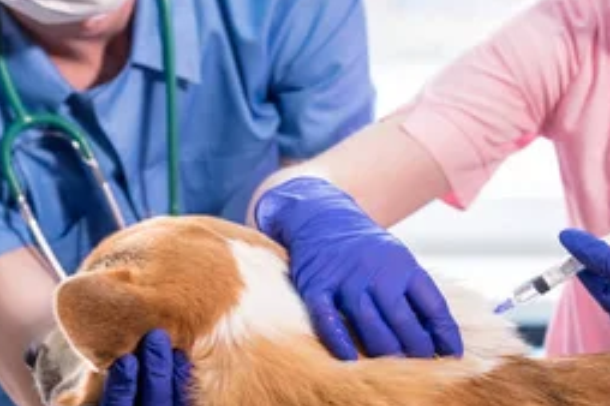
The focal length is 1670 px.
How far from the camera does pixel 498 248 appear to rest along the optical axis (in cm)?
359

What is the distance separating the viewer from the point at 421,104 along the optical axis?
5.97ft

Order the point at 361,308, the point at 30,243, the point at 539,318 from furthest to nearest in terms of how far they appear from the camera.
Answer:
the point at 539,318, the point at 30,243, the point at 361,308

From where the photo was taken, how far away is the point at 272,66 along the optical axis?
204cm

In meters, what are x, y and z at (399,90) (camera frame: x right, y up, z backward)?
(0.20, 0.24, -3.59)

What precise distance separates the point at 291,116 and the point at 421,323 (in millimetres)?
684

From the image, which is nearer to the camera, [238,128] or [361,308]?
[361,308]

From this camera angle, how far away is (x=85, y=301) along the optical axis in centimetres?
123

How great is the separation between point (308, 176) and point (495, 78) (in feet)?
0.92

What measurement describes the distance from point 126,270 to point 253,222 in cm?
45

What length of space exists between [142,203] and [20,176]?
5.9 inches

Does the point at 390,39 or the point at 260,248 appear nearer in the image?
the point at 260,248

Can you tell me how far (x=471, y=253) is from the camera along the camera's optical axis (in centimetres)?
359

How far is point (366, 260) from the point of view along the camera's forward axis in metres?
1.38

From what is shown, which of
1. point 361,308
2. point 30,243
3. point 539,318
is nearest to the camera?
point 361,308

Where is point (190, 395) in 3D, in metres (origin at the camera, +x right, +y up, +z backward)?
(-0.09, -0.15, -1.29)

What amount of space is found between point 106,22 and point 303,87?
25cm

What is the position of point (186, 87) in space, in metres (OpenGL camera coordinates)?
(-0.14, 0.14, -2.02)

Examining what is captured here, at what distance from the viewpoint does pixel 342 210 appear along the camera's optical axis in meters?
1.52

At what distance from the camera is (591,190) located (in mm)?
1855

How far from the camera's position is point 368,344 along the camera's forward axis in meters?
1.35

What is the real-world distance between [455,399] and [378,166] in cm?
48
